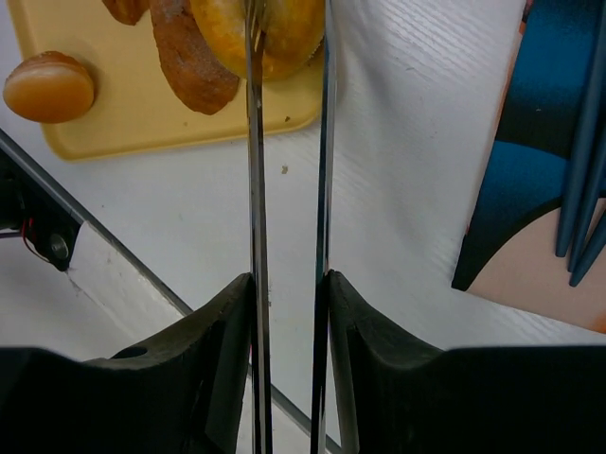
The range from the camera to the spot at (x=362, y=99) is 230 mm.
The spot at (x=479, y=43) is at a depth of 195 mm.
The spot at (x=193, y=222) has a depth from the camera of 320 mm.
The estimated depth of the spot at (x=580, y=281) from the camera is 201 mm.
